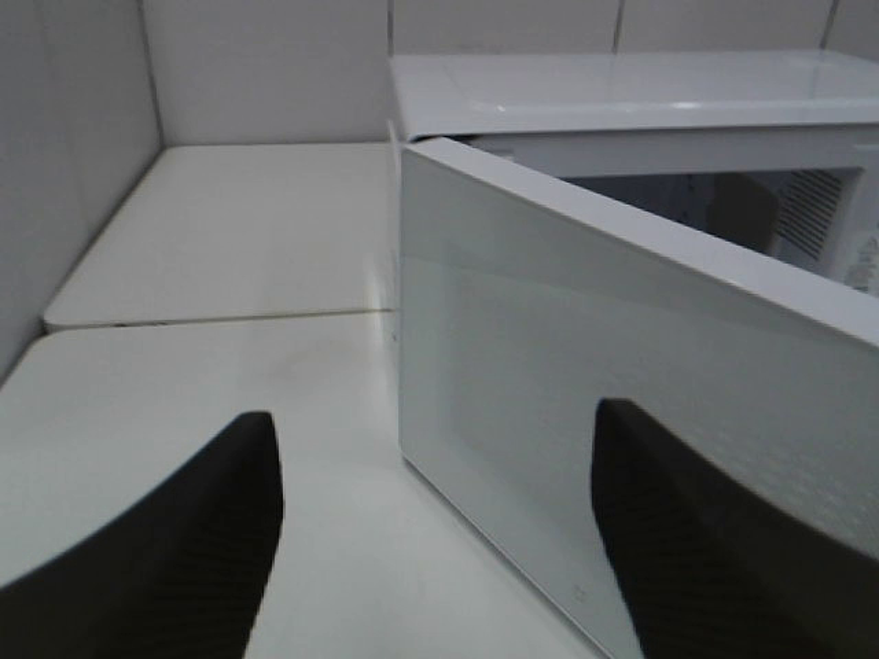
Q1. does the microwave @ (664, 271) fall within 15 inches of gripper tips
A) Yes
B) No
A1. A

